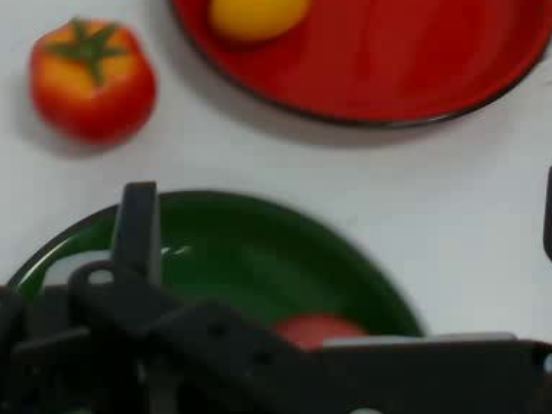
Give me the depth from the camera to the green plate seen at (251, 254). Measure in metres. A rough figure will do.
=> 0.44
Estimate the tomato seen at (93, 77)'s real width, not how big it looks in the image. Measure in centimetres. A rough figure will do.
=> 7
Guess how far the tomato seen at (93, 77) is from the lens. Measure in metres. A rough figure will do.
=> 0.46
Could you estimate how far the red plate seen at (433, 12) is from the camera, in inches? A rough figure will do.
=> 21
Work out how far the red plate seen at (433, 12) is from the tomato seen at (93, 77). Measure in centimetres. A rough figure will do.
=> 22
